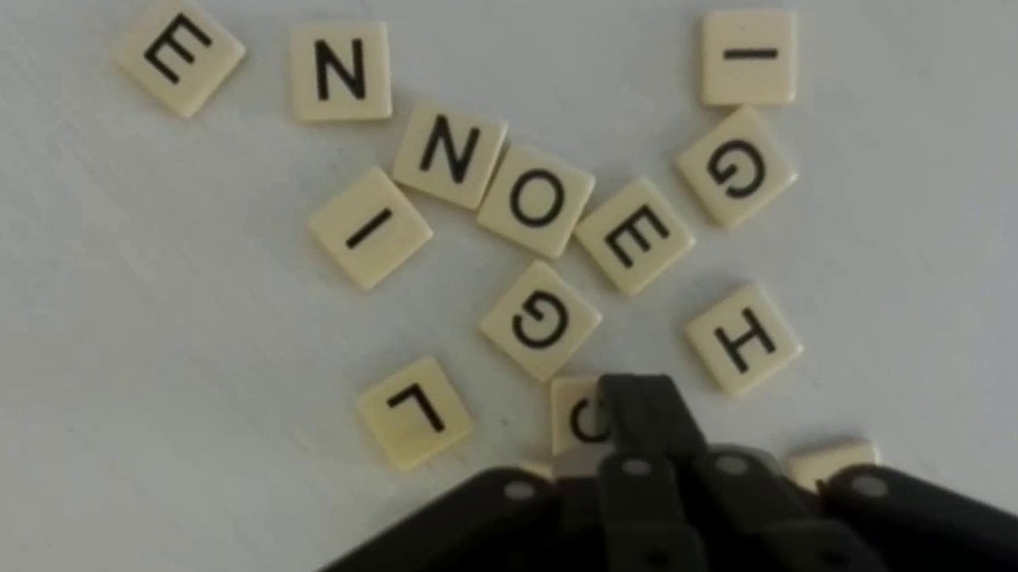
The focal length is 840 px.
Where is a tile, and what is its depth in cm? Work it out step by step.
Pixel: (177, 52)
Opposite edges: (140, 19), (217, 86)
Apparent size = √((217 − 140)² + (86 − 19)²) = 102 px
True size ≈ 1.9 cm
Distance = focal length × true size / apparent size = 840 × 1.9 / 102 = 15.6 cm
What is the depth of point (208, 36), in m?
0.16
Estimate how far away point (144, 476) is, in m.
0.17
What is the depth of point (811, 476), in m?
0.18
